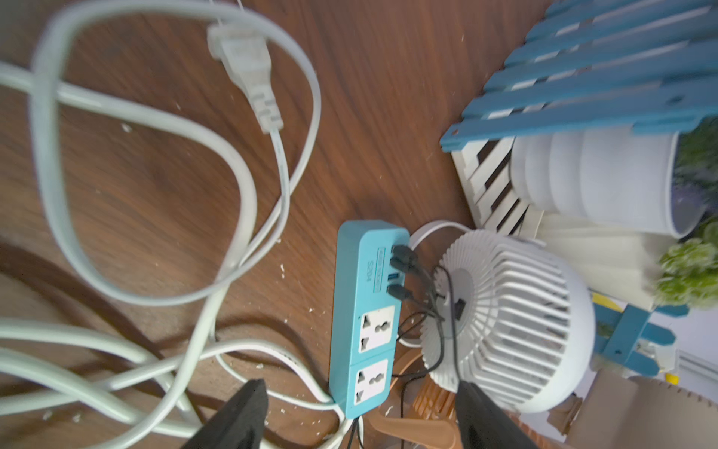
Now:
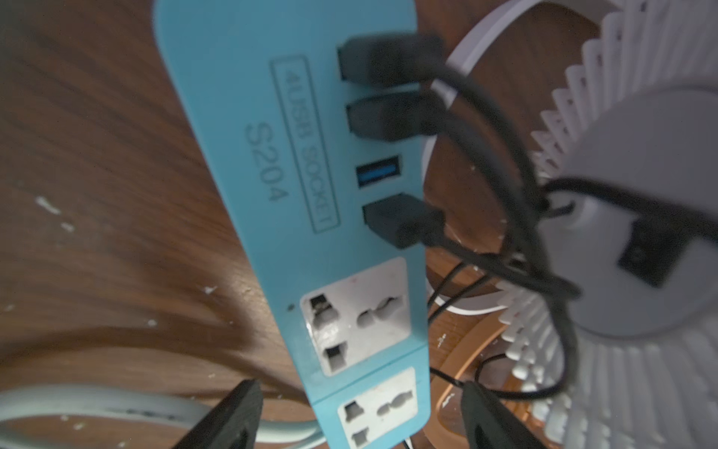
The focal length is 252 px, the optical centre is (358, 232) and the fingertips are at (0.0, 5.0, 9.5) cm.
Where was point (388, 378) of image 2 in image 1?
[377, 362]
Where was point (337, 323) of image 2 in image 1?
[368, 328]
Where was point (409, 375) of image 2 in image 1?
[385, 363]
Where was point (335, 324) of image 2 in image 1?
[368, 328]
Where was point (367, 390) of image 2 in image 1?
[369, 366]
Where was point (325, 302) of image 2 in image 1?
[367, 318]
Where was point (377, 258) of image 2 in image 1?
[387, 304]
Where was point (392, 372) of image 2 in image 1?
[380, 359]
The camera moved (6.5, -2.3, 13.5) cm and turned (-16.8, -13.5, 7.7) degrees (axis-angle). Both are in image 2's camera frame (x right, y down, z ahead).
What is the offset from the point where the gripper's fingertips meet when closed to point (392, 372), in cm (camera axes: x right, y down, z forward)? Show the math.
Same point in image 1: (380, 359)
Lens distortion: small, but non-square pixels can throw off triangulation
Estimated depth ≈ 9.9 cm
Right of the camera ≈ 1.4 cm
Down from the camera ≈ 5.1 cm
From the fingertips = (right, down, depth) − fingertips = (1.4, 5.1, 9.9) − (0.0, 5.0, 9.5) = (1.4, 0.1, 0.4) cm
Between the fingers? yes
